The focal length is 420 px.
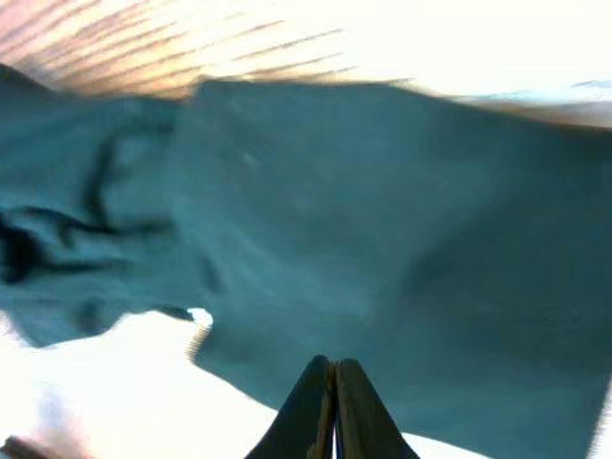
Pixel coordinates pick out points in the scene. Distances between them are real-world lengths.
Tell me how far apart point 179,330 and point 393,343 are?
173mm

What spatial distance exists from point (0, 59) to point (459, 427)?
0.38m

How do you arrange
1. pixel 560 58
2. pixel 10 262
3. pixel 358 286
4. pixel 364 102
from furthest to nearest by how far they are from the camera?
pixel 10 262 → pixel 358 286 → pixel 364 102 → pixel 560 58

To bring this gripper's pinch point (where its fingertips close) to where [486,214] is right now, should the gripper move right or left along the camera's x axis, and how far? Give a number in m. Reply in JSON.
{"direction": "right", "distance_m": 0.068}

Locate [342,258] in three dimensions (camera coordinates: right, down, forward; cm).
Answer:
(1.8, 1.4, 20.0)

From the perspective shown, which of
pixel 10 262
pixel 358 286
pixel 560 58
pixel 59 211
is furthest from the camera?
pixel 10 262

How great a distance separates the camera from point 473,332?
0.592ft

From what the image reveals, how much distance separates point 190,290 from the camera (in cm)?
25.7

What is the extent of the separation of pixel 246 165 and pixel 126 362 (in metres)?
0.24

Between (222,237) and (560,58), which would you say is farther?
(222,237)

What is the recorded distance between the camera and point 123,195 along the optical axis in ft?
0.82

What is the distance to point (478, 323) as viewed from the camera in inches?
7.04

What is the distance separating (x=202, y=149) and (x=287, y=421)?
0.595 ft

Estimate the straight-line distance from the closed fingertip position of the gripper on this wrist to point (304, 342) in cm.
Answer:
13.7

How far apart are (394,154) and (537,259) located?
73 millimetres

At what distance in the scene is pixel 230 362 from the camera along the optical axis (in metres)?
0.26

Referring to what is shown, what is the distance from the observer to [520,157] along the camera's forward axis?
153 mm

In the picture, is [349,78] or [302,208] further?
[302,208]

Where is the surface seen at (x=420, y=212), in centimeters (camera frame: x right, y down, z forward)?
(5.0, -0.8, 17.8)

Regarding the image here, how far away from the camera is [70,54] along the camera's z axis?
0.875 feet

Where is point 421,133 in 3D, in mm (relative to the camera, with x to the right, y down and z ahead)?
(49, -40, 170)

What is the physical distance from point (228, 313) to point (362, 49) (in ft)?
0.53

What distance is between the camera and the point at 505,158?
0.510 ft

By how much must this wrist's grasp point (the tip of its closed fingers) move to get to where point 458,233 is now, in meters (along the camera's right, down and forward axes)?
(0.059, -0.032, 0.078)

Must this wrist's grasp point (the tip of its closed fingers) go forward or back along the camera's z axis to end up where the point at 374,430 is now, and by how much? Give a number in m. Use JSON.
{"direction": "back", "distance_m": 0.035}

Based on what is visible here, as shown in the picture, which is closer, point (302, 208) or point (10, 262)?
point (302, 208)

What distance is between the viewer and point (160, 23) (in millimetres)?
225
